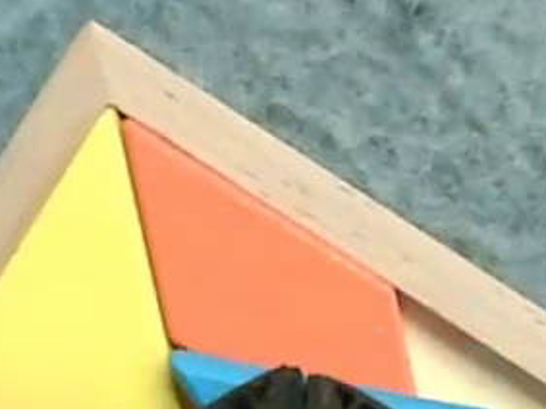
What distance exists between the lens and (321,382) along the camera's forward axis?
0.124m

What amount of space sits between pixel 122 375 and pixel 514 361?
60mm

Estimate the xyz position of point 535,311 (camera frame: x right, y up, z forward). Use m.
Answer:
(0.040, -0.017, 0.131)

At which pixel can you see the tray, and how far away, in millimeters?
(496, 313), 131 millimeters

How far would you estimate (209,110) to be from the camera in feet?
0.443

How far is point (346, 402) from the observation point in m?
0.119

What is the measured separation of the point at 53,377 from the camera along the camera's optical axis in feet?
0.447

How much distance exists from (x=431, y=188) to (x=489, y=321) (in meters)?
0.024

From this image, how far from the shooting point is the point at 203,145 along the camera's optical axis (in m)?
0.135

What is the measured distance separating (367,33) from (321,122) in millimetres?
16

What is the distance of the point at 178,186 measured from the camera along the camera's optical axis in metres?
0.135

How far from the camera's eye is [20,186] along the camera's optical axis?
0.451ft

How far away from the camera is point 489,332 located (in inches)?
5.18

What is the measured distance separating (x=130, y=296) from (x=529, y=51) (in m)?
0.075

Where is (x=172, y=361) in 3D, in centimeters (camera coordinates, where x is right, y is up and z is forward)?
(-1.5, -2.4, 13.3)
